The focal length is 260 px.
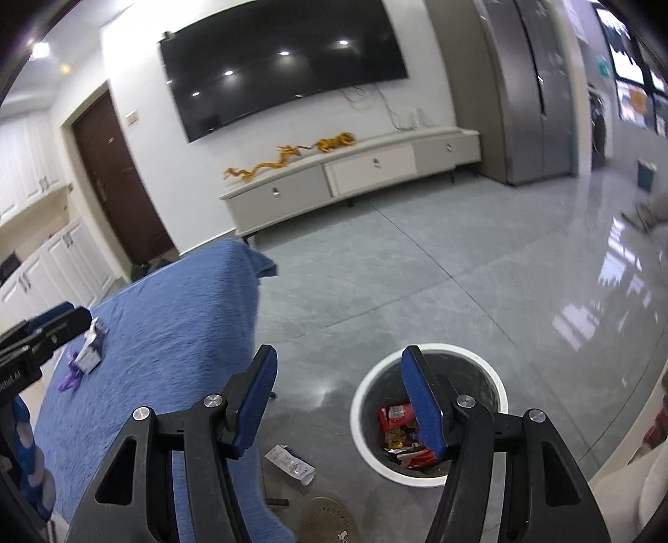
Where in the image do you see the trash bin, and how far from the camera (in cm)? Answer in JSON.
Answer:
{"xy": [363, 422], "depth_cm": 36.6}

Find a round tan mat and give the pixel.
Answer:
(328,521)

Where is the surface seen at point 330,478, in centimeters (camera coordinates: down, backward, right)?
(45.6, -48.1, -2.0)

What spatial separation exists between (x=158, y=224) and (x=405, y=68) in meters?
2.584

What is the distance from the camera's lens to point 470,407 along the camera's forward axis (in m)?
0.072

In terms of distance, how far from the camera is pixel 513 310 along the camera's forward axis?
2.325 feet

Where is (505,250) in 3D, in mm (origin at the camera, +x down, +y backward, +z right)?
(-147, -947, 720)

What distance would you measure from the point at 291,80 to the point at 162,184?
1.129 metres

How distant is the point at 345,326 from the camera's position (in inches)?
34.57

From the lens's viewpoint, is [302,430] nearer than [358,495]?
No

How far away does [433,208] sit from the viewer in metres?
1.388

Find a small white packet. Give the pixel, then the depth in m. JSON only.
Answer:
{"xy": [289, 457], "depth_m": 0.524}

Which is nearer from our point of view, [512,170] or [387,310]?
[387,310]

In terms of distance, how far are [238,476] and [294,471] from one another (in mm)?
363

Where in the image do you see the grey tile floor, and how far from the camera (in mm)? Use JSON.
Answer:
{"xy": [417, 272], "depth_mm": 994}

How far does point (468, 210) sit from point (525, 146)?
2.476 ft

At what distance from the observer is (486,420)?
0.211 feet

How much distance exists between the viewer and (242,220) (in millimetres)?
1446

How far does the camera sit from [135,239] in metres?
2.102

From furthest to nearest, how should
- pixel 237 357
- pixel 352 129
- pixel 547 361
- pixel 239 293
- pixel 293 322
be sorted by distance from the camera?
pixel 352 129
pixel 293 322
pixel 547 361
pixel 239 293
pixel 237 357

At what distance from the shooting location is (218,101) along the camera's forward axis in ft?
3.855
